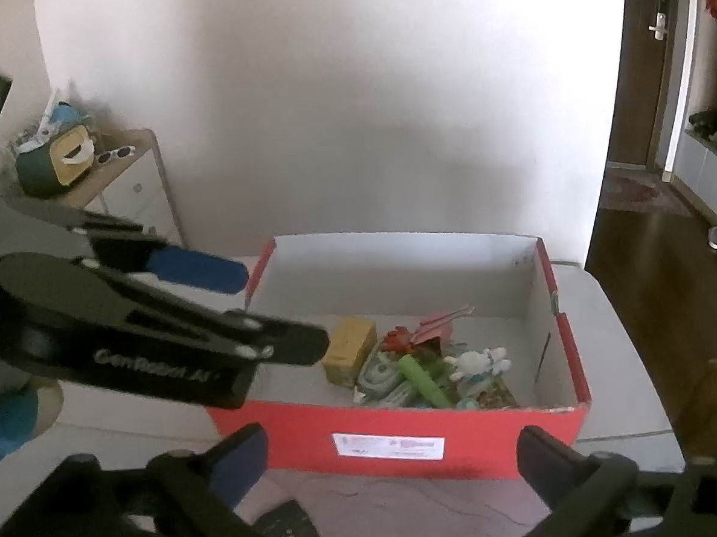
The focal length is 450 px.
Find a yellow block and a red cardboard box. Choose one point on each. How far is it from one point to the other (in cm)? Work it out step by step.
Yellow block: at (350, 346), depth ≈ 41.9 cm
Red cardboard box: at (397, 446), depth ≈ 31.0 cm
Difference in the image plane ≈ 7.9 cm
Depth difference = 41.9 − 31.0 = 10.9 cm
Distance = √(difference in the image plane² + depth difference²) = √(7.9² + 10.9²) = 13.5 cm
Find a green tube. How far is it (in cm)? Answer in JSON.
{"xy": [421, 379], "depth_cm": 38.5}
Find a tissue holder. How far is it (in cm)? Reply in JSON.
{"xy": [62, 155], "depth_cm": 78.9}
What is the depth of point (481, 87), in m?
0.97
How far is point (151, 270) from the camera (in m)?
0.19
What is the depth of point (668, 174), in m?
2.37
